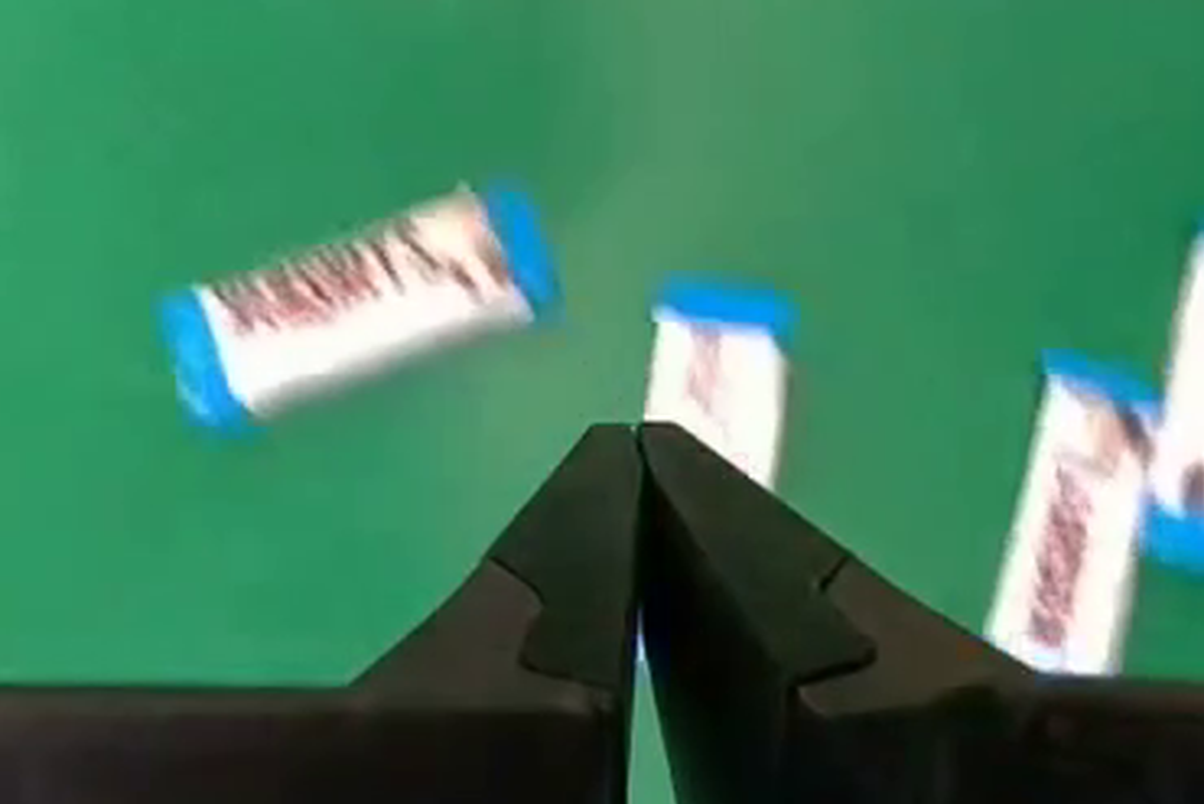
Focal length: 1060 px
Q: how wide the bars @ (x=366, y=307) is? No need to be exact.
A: I'd estimate 3 cm.
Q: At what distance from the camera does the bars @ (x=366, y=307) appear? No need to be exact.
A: Its depth is about 26 cm.
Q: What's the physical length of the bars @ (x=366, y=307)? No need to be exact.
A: About 10 cm, I think.
